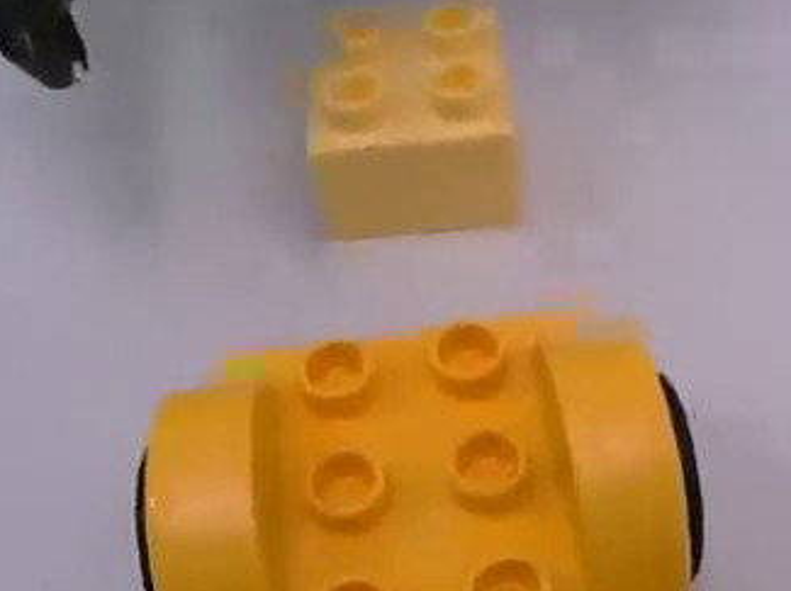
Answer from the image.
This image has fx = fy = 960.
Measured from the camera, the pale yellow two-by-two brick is 146 millimetres away.
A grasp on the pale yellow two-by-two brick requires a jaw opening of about 32 millimetres.
